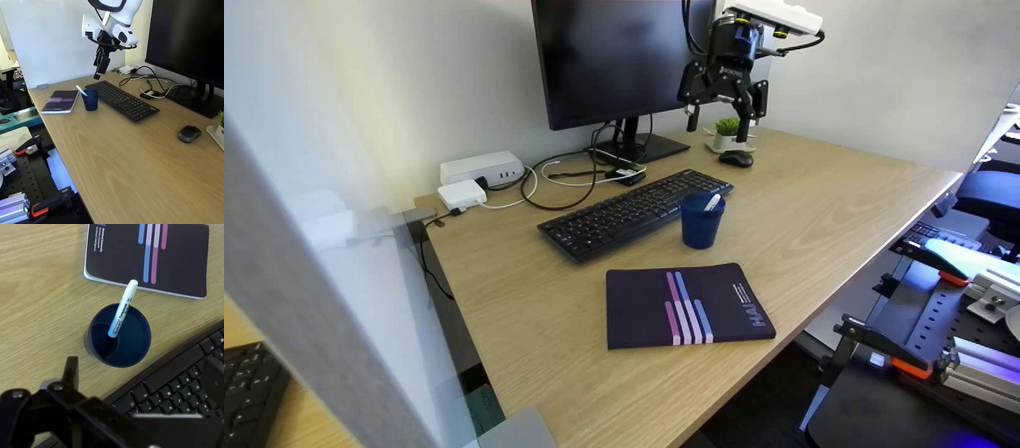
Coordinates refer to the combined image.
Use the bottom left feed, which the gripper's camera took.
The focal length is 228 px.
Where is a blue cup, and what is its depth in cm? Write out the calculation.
Location: (141, 342)
Endpoints: (92, 320), (148, 350)
Apparent size = √((148 − 92)² + (350 − 320)²) = 64 px
Actual size ≈ 7.2 cm
Depth = focal length × actual size ÷ apparent size = 228 × 7.2 ÷ 64 = 25.7 cm
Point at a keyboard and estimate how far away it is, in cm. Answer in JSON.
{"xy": [178, 388], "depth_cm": 34.4}
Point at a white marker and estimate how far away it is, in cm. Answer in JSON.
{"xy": [123, 308], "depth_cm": 25.2}
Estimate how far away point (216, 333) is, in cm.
37.7
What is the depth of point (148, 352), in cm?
36.4
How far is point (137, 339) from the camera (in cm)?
28.0
